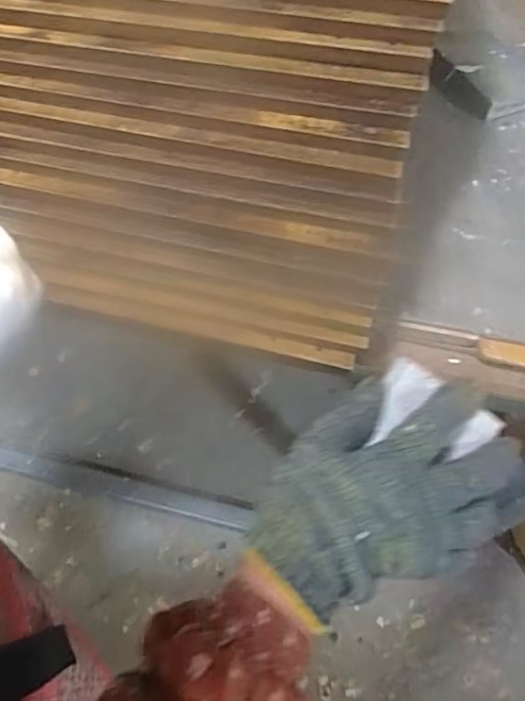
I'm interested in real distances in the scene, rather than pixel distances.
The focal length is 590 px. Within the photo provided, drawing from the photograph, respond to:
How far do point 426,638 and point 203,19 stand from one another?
42.28 inches

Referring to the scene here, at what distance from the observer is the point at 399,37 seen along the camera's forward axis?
0.323 m

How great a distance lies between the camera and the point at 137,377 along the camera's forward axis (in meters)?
1.338

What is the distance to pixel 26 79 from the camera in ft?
1.154

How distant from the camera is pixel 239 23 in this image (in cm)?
32.7

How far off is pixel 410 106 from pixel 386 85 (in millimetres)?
19

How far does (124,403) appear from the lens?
1309mm

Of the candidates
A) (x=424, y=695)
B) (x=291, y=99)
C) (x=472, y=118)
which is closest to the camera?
(x=291, y=99)

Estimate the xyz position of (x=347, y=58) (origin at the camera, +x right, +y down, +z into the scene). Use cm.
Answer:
(5.1, -18.3, 33.1)

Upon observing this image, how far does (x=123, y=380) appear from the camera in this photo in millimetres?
1334

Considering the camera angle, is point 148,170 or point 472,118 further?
point 472,118

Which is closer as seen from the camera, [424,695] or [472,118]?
[472,118]

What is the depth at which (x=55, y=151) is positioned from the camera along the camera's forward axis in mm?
369

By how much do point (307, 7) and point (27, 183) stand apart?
0.720 feet

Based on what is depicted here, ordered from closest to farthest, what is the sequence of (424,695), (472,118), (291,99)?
(291,99) < (472,118) < (424,695)

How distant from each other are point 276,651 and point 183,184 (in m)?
0.261

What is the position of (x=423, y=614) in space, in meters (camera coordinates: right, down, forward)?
(0.262, 0.409, 1.147)

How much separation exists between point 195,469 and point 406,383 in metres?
0.906

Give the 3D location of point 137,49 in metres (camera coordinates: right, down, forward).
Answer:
(-0.081, -0.198, 0.338)

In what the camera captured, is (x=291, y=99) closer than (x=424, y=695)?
Yes

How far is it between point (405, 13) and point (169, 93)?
0.151 metres

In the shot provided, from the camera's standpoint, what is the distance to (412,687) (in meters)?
1.101

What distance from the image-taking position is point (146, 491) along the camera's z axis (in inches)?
47.42
